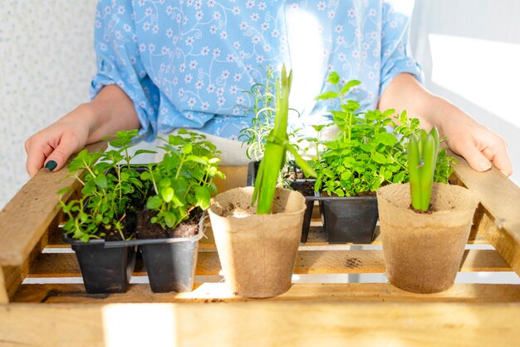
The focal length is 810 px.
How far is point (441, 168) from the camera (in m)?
0.879
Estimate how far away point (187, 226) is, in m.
0.788
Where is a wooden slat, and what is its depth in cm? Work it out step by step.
Position in the image: (301, 263)
Edge pixels: (32, 270), (504, 263)
Size in the image = √((504 - 32)² + (270 - 263)²) = 472 px
Actual size ≈ 48.7 cm
Depth = focal length · actual size / size in the image = 810 · 48.7 / 472 = 83.6 cm
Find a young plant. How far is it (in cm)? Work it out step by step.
Position in the image: (277, 150)
Edge pixels: (265, 213), (290, 71)
Size in the image = √((290 - 265)² + (213 - 71)²) = 144 px
Actual size ≈ 13.3 cm
Depth = focal length · actual size / size in the image = 810 · 13.3 / 144 = 74.8 cm
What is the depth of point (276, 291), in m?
0.778
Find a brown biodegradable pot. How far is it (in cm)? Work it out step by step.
Position in the image: (257, 240)
Edge pixels: (252, 187), (261, 297)
Size in the image = √((261 - 252)² + (297 - 187)²) = 110 px
Actual size ≈ 10.4 cm
Depth = focal length · actual size / size in the image = 810 · 10.4 / 110 = 76.6 cm
